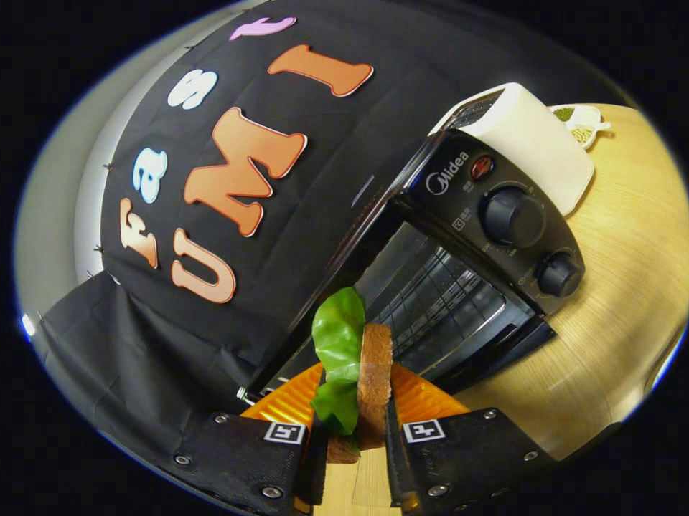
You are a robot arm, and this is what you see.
- Estimate how far from the lens the spot at pixel (384, 112) is. Reply in plain English.
- I'd estimate 452 mm.
- Please tell me the depth of the spot at pixel (234, 139) as seen from the camera. Reply in plain English.
- About 509 mm.
- ok so the spot at pixel (351, 219) and the spot at pixel (382, 359), which one is further away from the camera in this shot
Reply in plain English.
- It would be the spot at pixel (351, 219).
- Tell me: the spot at pixel (491, 395) or the spot at pixel (505, 283), which is nearer the camera? Reply in plain English.
- That's the spot at pixel (505, 283).
- Depth to the spot at pixel (303, 225), please. Reply in plain English.
- I'd estimate 608 mm.
- how far between the spot at pixel (303, 225) and the spot at pixel (384, 112)
Reply in plain English.
- approx 393 mm
- Kindly provide the distance between the spot at pixel (505, 283) and the spot at pixel (351, 219). Reply in plain English.
- 477 mm
